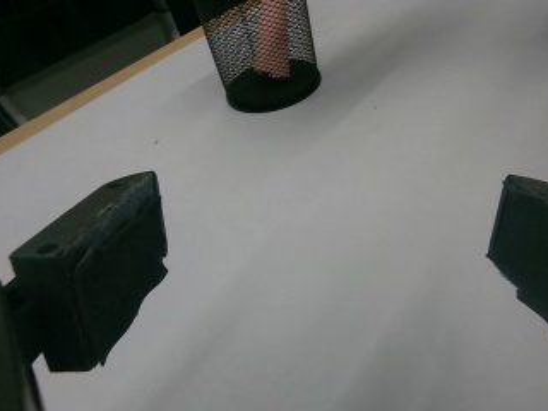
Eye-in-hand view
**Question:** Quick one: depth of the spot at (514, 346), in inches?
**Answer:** 5.1 inches

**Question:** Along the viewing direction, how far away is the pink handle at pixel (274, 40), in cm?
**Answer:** 27.3 centimeters

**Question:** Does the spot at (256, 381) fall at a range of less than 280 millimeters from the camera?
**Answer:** Yes

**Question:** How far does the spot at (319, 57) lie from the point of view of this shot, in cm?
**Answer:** 35.4 centimeters

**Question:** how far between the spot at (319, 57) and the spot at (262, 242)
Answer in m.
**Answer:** 0.229 meters

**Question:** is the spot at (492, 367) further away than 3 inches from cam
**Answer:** Yes

